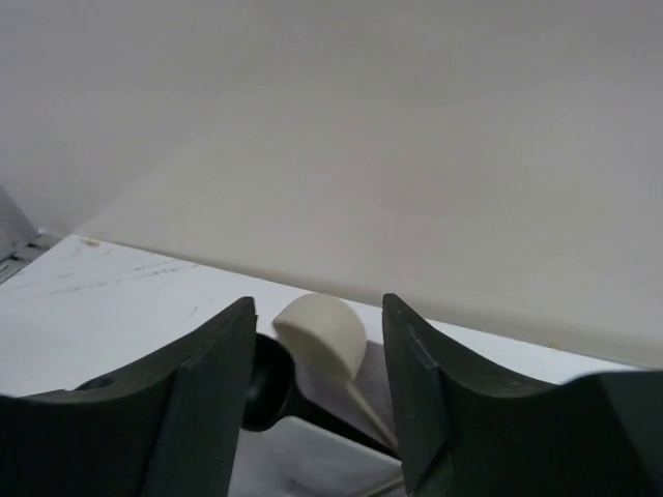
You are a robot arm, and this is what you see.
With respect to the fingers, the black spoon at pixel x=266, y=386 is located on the left.
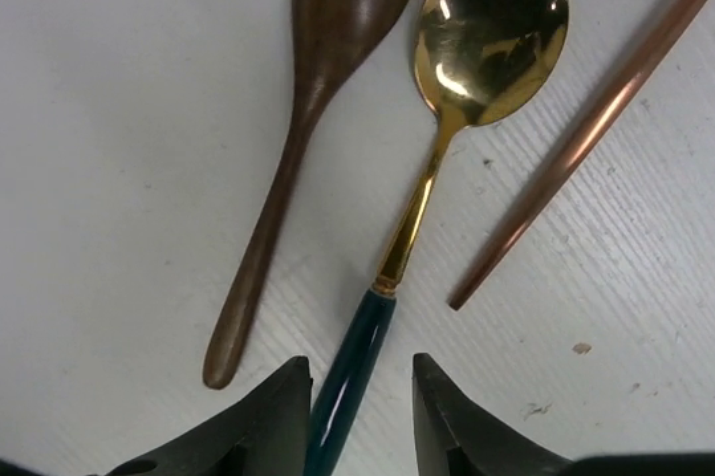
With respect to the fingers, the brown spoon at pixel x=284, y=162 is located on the left.
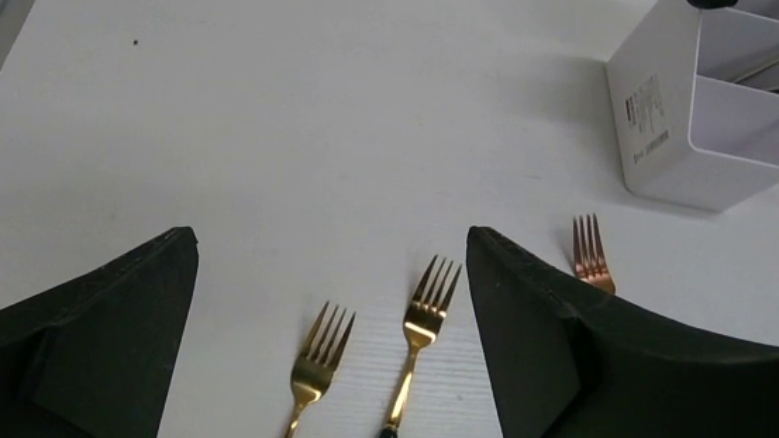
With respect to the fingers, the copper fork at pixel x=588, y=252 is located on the right.
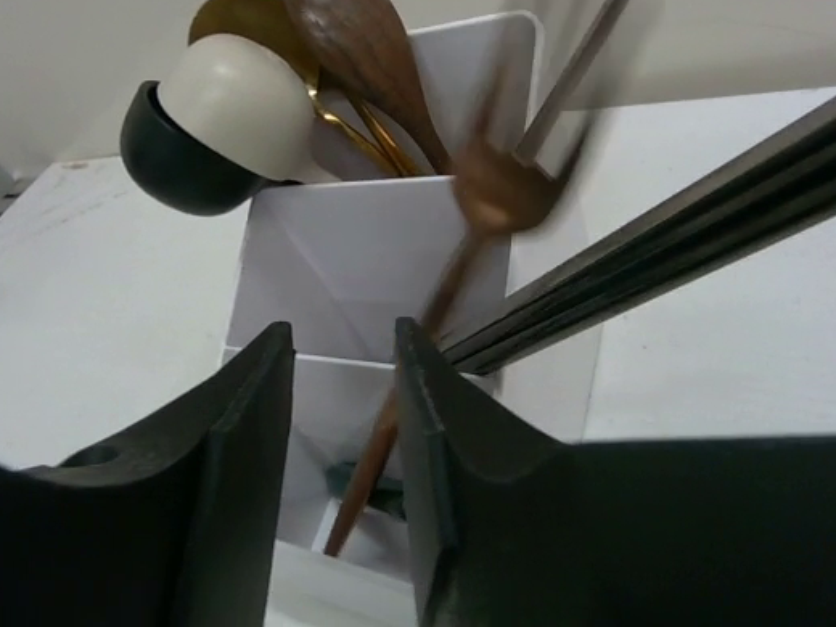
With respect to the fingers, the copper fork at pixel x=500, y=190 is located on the right.
